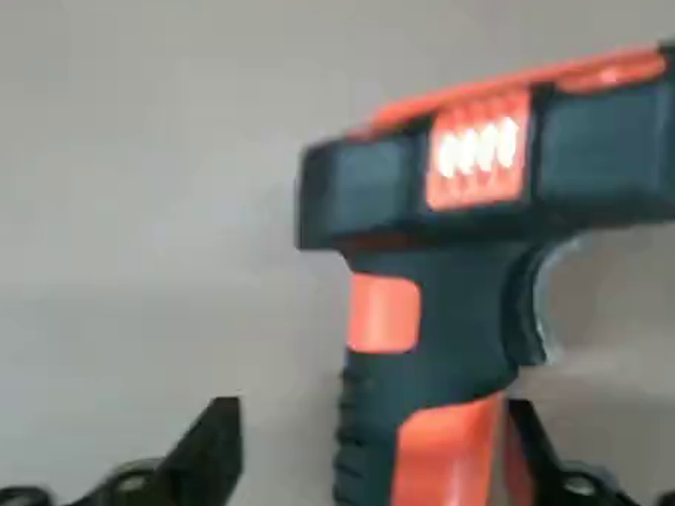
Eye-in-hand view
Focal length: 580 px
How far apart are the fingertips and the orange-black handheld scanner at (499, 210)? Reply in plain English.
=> 7.5 centimetres away.
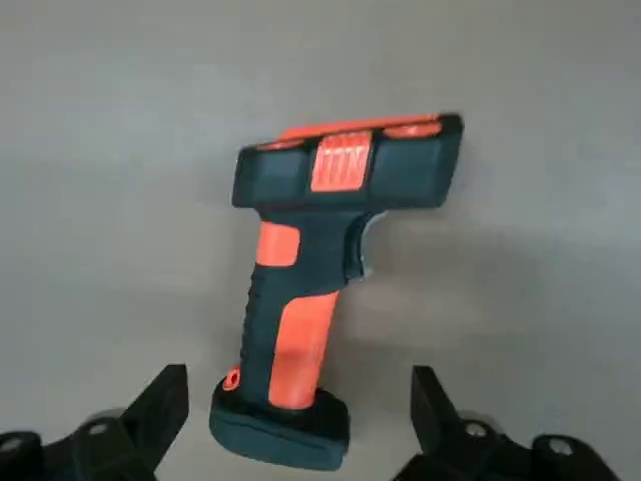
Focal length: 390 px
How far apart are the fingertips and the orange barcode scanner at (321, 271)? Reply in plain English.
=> 4.4 centimetres away.
